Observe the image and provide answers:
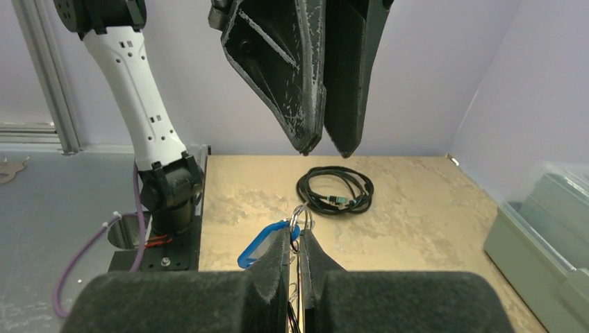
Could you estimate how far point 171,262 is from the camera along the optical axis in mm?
477

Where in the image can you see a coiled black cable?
(335,190)

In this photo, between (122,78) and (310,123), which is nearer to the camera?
(310,123)

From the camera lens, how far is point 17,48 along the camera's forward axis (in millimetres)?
679

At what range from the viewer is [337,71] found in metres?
0.151

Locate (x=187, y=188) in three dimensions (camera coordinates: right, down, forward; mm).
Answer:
(-175, 29, 469)

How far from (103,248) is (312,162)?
49.5 centimetres

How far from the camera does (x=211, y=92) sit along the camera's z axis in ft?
2.300

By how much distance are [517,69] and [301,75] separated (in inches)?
32.85

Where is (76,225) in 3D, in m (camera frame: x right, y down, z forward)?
(-0.389, 0.097, 0.517)

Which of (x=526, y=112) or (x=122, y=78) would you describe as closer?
(x=122, y=78)

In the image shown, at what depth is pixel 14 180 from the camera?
591 mm

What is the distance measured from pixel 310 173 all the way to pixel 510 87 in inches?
21.63

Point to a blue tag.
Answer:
(261,248)

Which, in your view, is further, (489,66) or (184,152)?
(489,66)

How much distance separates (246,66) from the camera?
156 millimetres

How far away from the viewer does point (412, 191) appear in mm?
751

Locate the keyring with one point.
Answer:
(299, 211)

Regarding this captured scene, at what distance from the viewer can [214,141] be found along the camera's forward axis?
2.542 ft

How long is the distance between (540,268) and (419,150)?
1.690 feet
